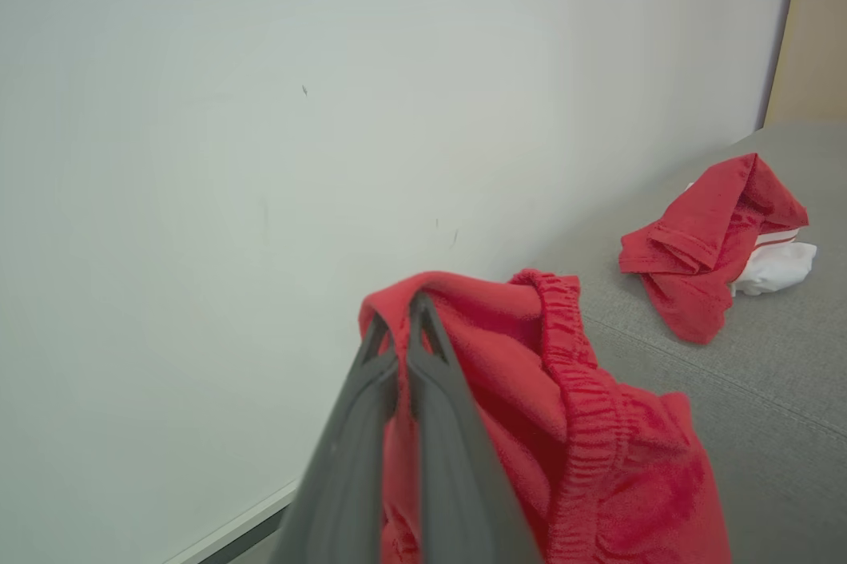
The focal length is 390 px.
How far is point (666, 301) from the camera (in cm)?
39.3
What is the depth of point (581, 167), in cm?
73.4
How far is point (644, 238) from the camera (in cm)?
43.0
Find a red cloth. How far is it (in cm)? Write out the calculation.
Position in the image: (687, 251)
Edge pixels: (652, 301), (785, 187)
Apparent size = sqrt((785 - 652)**2 + (301 - 187)**2) = 175 px
Physical size ~ 16.7 cm
Distance = focal length * physical size / apparent size = 390 * 16.7 / 175 = 37.2 cm
